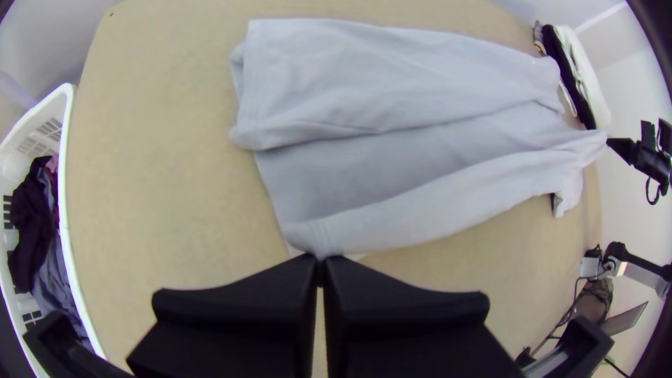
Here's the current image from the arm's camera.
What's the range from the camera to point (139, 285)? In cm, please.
18cm
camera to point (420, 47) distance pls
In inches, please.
9in
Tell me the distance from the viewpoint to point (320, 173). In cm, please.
21cm
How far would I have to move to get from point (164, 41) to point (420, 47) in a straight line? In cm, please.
31cm
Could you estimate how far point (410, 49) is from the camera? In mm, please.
237mm
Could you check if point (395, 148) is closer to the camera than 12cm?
no
